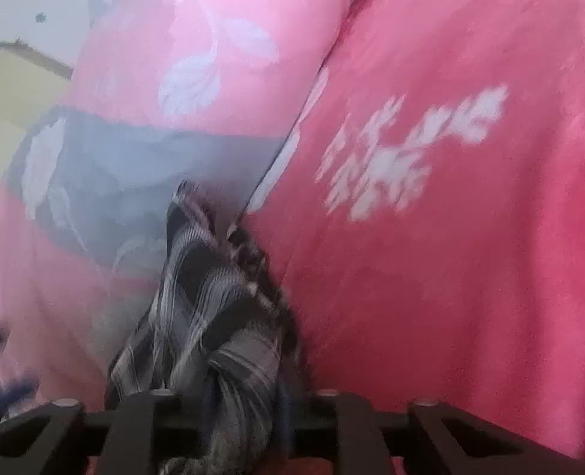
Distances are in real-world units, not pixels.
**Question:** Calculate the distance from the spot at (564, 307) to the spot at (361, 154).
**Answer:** 162 mm

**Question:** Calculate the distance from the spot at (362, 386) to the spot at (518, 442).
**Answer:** 84 mm

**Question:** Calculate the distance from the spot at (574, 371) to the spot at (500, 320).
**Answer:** 29 mm

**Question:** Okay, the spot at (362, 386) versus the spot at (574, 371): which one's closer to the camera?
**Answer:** the spot at (574, 371)

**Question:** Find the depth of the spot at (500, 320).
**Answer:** 111 mm

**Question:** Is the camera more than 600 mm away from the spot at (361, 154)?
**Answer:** no

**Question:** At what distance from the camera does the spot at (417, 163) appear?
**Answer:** 184 mm

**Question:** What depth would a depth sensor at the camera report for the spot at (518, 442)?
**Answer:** 66 mm

